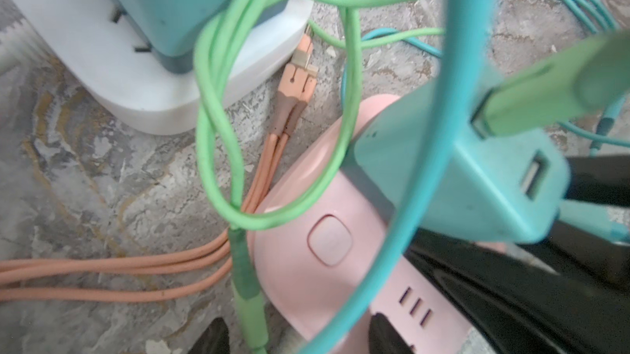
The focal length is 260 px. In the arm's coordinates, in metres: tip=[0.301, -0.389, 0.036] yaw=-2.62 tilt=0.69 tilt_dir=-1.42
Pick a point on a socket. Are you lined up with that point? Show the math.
Socket: at (315, 271)
Spot straight below the gripper: (295, 330)
Offset right in the picture ≈ 0.006 m
Offset up in the picture ≈ 0.020 m
Picture right, in the arm's axes = (cos(yaw), sin(yaw)) = (cos(-2.62), sin(-2.62)) = (-0.867, -0.498)
Picture up, in the arm's axes = (-sin(yaw), cos(yaw)) = (0.498, -0.867)
Move = offset right × picture right + offset up × picture up = 0.006 × (-0.867, -0.498) + 0.020 × (0.498, -0.867) = (0.005, -0.020) m
Target = tip + move = (0.301, -0.389) + (0.005, -0.020) = (0.306, -0.409) m
Length of the move = √(0.005² + (-0.020)²) = 0.021 m
Lined up (within 0.02 m)? 0.021 ≥ 0.02, so no
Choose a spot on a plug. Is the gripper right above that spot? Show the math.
Plug: at (456, 167)
Spot straight below the gripper: (295, 330)
Offset right in the picture ≈ 0.022 m
Offset up in the picture ≈ 0.047 m
Picture right, in the arm's axes = (cos(yaw), sin(yaw)) = (cos(-2.62), sin(-2.62)) = (-0.867, -0.498)
Picture up, in the arm's axes = (-sin(yaw), cos(yaw)) = (0.498, -0.867)
Move = offset right × picture right + offset up × picture up = 0.022 × (-0.867, -0.498) + 0.047 × (0.498, -0.867) = (0.004, -0.052) m
Target = tip + move = (0.301, -0.389) + (0.004, -0.052) = (0.305, -0.441) m
Length of the move = √(0.004² + (-0.052)²) = 0.052 m
Lined up (within 0.02 m)? 0.052 ≥ 0.02, so no
